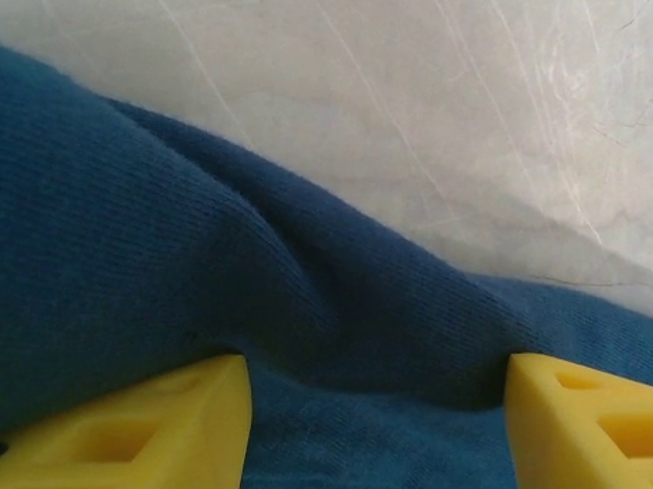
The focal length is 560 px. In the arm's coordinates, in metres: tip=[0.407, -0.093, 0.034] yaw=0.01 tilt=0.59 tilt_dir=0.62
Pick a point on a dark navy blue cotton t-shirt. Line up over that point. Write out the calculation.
Dark navy blue cotton t-shirt: pixel (100, 260)
Going straight down, the gripper lands at: (346, 356)
Offset right in the picture ≈ -0.040 m
Offset up in the picture ≈ 0.026 m
Picture right, in the arm's axes = (cos(yaw), sin(yaw)) = (cos(0.01), sin(0.01)) = (1.000, 0.010)
Picture up, in the arm's axes = (-sin(yaw), cos(yaw)) = (-0.010, 1.000)
Move = offset right * picture right + offset up * picture up = -0.040 * (1.000, 0.010) + 0.026 * (-0.010, 1.000) = (-0.040, 0.026) m
New position = tip + move = (0.407, -0.093) + (-0.040, 0.026) = (0.367, -0.067) m
Distance to move = sqrt((-0.040)^2 + 0.026^2) = 0.048 m
Lined up already (within 0.02 m)? 0.048 >= 0.02, so no
